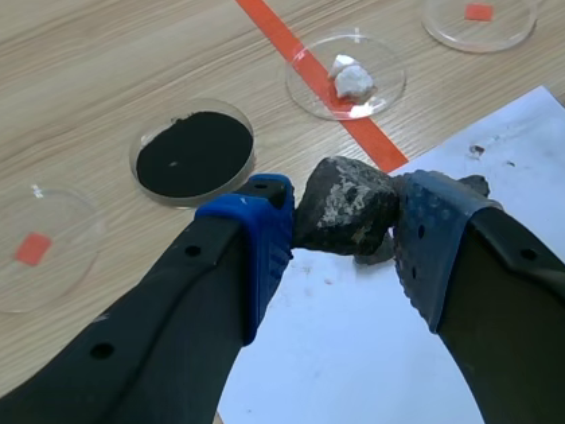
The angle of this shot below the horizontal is 58°.
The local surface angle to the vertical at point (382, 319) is 90°.
